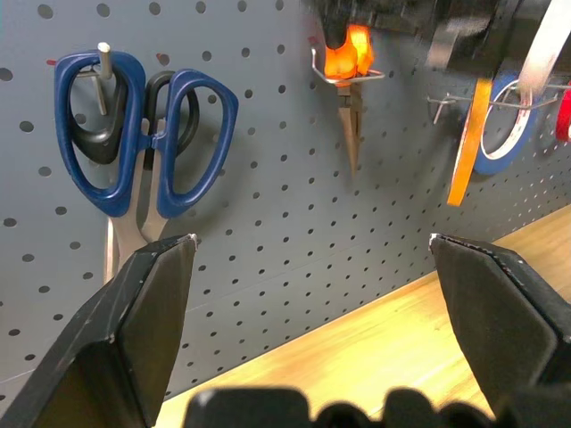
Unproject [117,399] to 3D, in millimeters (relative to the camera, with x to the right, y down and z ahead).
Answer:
(-31, 33, 64)

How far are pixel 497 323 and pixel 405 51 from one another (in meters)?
0.245

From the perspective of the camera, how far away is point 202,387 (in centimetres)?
32.0

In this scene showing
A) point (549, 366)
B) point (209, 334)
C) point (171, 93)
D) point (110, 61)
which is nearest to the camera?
point (549, 366)

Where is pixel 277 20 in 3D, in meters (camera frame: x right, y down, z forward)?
(-0.004, -0.118, 0.208)

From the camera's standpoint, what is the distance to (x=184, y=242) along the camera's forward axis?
99 millimetres

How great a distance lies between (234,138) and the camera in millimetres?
229

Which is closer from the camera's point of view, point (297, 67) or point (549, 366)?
point (549, 366)

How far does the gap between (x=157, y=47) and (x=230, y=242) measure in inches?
5.44

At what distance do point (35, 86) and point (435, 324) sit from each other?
39.0 centimetres

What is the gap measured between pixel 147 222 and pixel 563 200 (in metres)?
0.614

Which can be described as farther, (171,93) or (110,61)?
(171,93)

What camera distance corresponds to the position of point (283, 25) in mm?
211

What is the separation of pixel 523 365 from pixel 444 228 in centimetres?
36.8

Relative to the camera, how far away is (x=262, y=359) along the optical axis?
0.343 meters

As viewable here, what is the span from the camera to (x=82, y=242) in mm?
212

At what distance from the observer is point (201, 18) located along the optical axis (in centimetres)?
18.8

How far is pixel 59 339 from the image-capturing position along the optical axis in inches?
2.46

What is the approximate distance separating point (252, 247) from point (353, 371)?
15.8 centimetres

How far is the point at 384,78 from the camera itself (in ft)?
0.875

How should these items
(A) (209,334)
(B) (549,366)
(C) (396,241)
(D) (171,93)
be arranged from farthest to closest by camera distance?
1. (C) (396,241)
2. (A) (209,334)
3. (D) (171,93)
4. (B) (549,366)

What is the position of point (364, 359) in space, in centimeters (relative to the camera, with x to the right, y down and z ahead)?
(7.8, 13.7, 33.8)

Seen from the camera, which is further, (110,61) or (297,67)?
(297,67)
